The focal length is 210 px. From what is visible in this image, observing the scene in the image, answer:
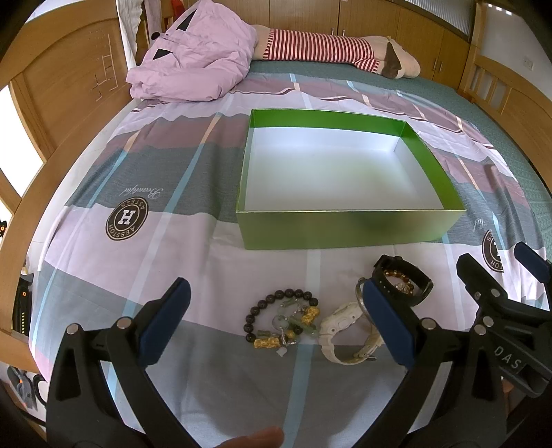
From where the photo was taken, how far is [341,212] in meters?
0.182

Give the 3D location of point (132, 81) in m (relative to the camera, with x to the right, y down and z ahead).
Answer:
(-0.392, -0.375, 0.387)

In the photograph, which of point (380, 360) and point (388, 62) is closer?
point (380, 360)

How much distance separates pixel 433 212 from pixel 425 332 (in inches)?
7.06

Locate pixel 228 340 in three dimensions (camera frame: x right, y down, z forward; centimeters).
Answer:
(-4.7, 11.9, 17.9)

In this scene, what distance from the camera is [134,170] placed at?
12.88 inches

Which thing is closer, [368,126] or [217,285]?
[217,285]

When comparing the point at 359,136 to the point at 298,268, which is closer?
the point at 298,268

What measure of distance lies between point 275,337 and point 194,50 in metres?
0.693

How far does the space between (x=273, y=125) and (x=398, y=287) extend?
0.963 feet

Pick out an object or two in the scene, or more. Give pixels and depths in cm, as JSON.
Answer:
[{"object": "plaid sheet", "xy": [193, 241], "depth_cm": 24.2}, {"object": "empty green box", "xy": [348, 226], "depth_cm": 20.2}]

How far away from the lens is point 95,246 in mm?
234

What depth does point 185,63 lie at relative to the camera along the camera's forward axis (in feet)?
1.513

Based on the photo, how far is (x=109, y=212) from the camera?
0.271 m

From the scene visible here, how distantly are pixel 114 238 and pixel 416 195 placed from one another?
0.473m

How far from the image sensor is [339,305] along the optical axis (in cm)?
20.2

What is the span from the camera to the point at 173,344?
172 mm

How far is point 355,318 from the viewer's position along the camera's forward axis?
0.523 feet
